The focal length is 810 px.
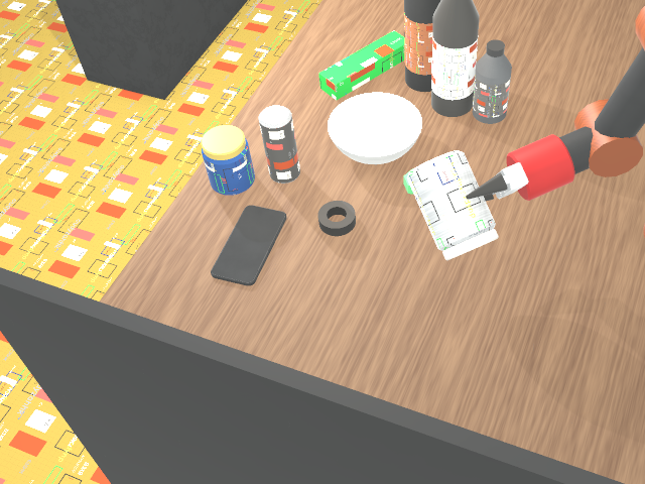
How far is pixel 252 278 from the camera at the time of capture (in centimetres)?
124.0

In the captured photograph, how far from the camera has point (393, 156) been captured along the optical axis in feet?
4.352

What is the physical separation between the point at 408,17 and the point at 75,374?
79.5 cm

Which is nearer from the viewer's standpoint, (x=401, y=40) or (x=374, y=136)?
(x=374, y=136)

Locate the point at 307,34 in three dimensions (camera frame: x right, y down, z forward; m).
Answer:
(-0.029, -0.418, 1.631)

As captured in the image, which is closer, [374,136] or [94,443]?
[94,443]

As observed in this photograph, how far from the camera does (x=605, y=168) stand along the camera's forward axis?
1124mm

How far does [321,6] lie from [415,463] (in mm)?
1117

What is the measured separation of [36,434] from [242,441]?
1.088 meters

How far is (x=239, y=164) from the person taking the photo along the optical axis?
131.5 cm

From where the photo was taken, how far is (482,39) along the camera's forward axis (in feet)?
5.169

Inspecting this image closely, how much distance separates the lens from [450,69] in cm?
136.0

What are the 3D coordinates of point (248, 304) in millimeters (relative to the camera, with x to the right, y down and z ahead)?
(-111, 93, 1221)

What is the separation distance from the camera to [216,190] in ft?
4.467

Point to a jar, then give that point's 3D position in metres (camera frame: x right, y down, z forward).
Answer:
[228,159], at (-0.151, -0.132, 1.303)

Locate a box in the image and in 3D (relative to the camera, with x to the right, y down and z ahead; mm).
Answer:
(363, 66), at (76, -326, 1495)

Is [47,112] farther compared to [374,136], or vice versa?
[47,112]

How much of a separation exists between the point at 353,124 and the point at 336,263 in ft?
0.976

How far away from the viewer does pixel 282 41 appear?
9.171 ft

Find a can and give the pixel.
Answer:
(279,143)
